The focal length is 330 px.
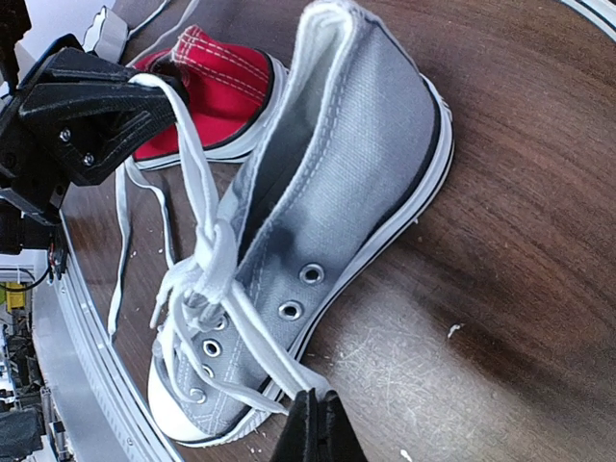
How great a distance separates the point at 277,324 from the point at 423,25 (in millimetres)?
154

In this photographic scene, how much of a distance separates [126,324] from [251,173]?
0.27m

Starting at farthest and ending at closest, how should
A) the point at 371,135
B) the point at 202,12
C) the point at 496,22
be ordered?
the point at 202,12, the point at 496,22, the point at 371,135

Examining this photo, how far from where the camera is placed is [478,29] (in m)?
0.12

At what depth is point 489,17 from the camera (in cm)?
11.5

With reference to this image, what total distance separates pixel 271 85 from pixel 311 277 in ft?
0.32

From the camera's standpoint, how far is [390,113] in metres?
0.09

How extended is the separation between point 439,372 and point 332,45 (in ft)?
0.43

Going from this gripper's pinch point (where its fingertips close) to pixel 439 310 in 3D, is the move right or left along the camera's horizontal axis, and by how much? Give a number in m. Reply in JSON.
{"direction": "right", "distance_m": 0.051}

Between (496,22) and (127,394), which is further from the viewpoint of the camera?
(127,394)

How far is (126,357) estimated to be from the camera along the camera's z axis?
0.931ft

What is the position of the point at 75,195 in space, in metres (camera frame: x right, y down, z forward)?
(-0.363, -0.050, 0.408)

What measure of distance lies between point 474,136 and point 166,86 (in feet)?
0.43

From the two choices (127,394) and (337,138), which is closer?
(337,138)

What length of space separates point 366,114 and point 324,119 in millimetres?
12

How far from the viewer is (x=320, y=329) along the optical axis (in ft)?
0.52

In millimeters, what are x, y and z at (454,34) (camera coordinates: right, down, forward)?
(67, -92, 125)

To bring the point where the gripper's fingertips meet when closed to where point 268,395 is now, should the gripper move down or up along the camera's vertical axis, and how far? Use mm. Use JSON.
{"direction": "down", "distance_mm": 24}

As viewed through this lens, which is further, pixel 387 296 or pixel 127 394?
pixel 127 394

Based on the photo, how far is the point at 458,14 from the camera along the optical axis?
0.12 m

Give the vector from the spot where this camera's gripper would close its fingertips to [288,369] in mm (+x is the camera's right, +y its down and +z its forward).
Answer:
(-9, -12, 1)

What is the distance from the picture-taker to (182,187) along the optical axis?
23.0cm

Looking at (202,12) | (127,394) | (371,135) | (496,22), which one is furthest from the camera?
(127,394)

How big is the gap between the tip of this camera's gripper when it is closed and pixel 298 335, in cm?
4.0

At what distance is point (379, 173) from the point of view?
99 millimetres

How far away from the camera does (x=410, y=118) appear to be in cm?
9.6

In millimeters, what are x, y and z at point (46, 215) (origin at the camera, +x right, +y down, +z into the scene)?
(-147, -8, 139)
